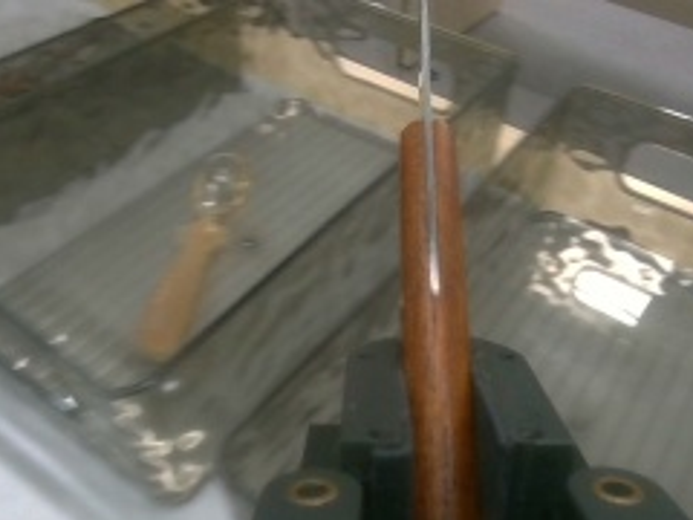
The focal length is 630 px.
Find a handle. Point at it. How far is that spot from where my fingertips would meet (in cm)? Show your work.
Where the fingertips would meet: pixel (424, 383), depth: about 11.2 cm
Handle: pixel (437, 420), depth: about 9.1 cm
Forward = object depth - fingertip depth = 9.1 - 11.2 = -2.1 cm
Right of the fingertips: about 0.0 cm
Down from the fingertips: about 0.4 cm
Distance = sqrt(forward^2 + right^2 + down^2) = sqrt((-2.1)^2 + 0.0^2 + 0.4^2) = 2.1 cm
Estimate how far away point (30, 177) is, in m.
0.284
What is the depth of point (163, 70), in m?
0.324
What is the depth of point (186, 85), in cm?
34.1
